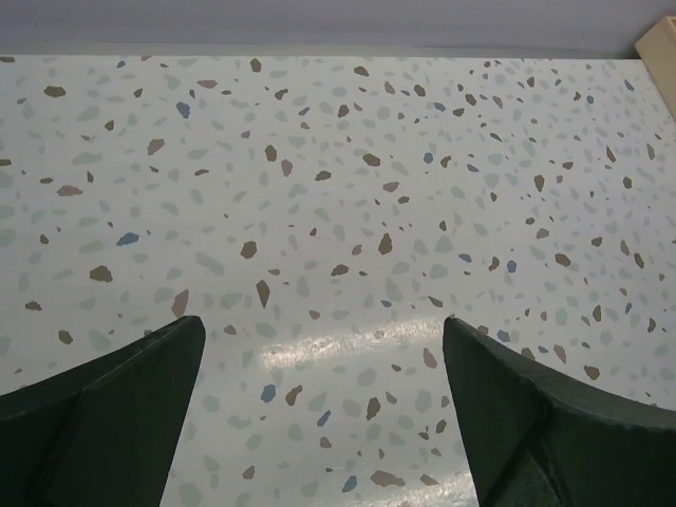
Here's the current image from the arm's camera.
Prompt: I'm trying to tell which is farther from the camera, the spot at pixel [98, 385] or the spot at pixel [233, 24]. Reply in plain English.
Response: The spot at pixel [233, 24].

Prompt: Work out how far the spot at pixel [536, 410] is from the spot at pixel [108, 335]. Reply in plain English.
Response: Approximately 361 millimetres.

Prompt: Say whether the spot at pixel [214, 166] is located less than 670 millimetres from the camera that shot this. Return a boolean.
Response: true

Prompt: How far does the camera sit from the spot at pixel [534, 443]? Reply in plain English.
Response: 79 millimetres from the camera.

Prompt: Depth estimate for the spot at pixel [536, 410], please. Reply in plain English.
Response: About 78 millimetres from the camera.

